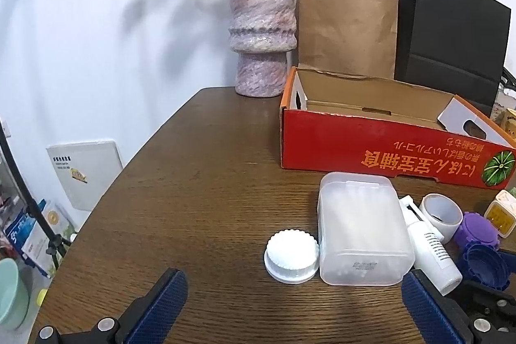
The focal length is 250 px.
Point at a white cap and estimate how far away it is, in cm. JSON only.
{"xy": [292, 250], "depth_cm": 17.3}
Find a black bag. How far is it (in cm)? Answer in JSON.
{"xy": [452, 37], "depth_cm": 35.7}
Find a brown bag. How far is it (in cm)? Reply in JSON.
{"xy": [345, 25], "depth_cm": 40.8}
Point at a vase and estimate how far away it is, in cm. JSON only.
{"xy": [262, 37], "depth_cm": 37.6}
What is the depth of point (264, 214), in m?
0.221
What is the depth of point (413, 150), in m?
0.248
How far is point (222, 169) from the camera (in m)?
0.272
